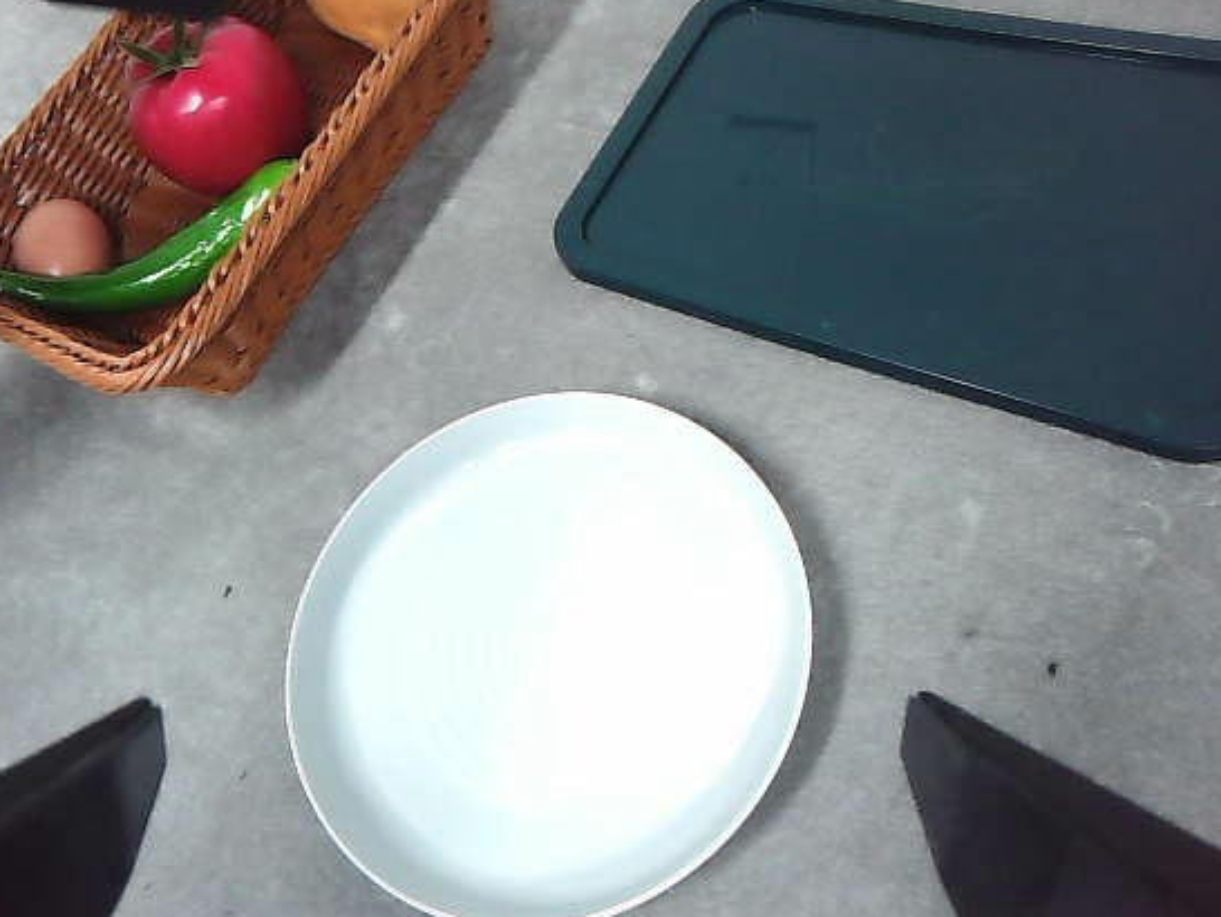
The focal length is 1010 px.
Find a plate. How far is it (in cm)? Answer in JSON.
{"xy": [551, 634], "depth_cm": 35.2}
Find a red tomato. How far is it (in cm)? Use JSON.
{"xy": [224, 110], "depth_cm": 46.1}
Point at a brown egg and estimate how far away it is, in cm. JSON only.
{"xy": [59, 238], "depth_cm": 48.0}
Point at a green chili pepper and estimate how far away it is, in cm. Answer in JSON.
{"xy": [180, 265], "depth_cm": 46.0}
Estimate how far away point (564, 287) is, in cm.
42.5
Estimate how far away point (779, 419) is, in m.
0.365
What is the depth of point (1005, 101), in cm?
38.9
